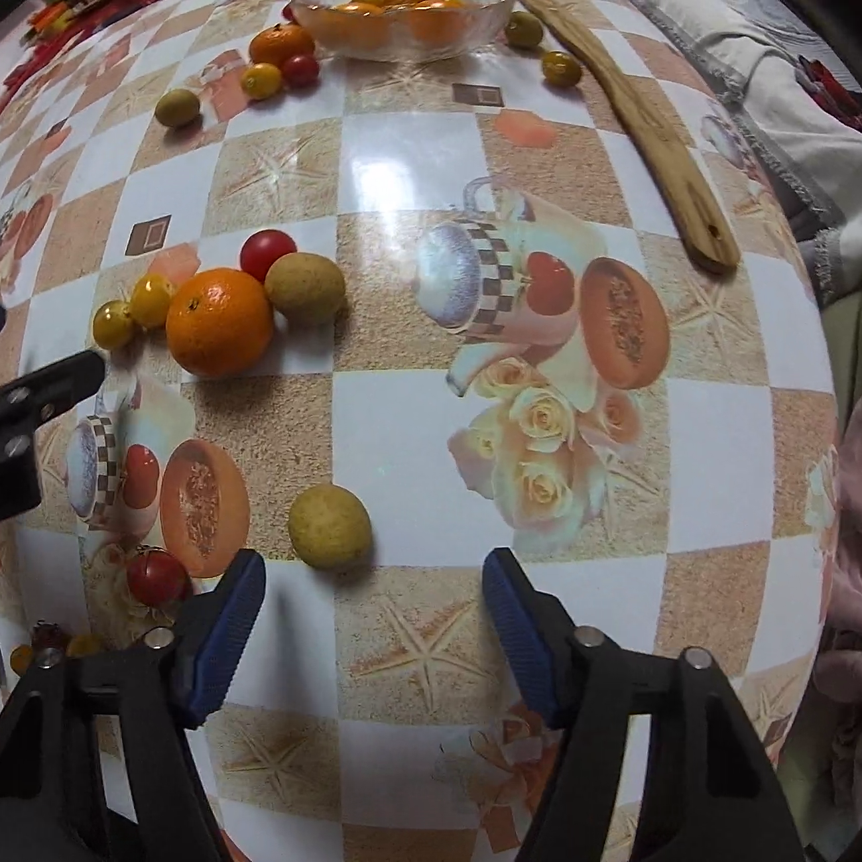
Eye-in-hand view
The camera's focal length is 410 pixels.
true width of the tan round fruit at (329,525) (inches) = 1.0
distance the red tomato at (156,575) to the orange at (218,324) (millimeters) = 91
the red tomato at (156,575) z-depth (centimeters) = 12.9
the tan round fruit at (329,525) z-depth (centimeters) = 11.7
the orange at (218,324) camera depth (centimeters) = 11.5
